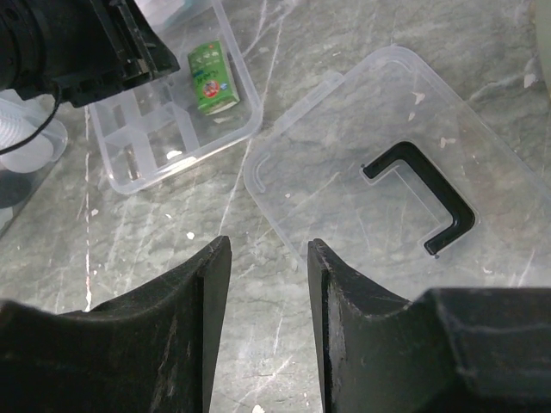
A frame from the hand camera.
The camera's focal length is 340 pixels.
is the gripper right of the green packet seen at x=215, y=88 yes
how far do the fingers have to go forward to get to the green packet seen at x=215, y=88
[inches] 7.1 inches
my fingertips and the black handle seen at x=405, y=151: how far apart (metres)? 0.145 metres
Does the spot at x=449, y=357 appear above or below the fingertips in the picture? below
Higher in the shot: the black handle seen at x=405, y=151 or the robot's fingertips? the black handle seen at x=405, y=151
